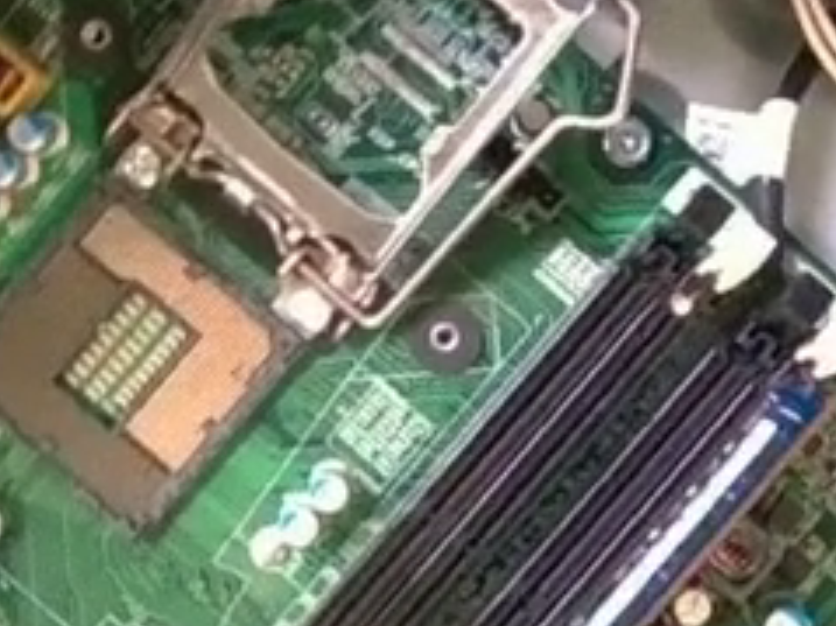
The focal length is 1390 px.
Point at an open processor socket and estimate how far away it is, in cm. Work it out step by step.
Pixel: (166, 333)
Edge pixels: (29, 281), (226, 443)
Apparent span = √((226 − 29)² + (443 − 281)²) = 255 px
Physical span ≈ 4.1 cm
Depth = focal length × physical span ÷ apparent span = 1390 × 4.1 ÷ 255 = 22.3 cm
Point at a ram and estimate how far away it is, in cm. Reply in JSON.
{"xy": [704, 487], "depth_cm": 21.2}
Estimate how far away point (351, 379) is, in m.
0.227
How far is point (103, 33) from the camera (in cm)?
22.3
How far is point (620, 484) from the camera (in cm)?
22.3
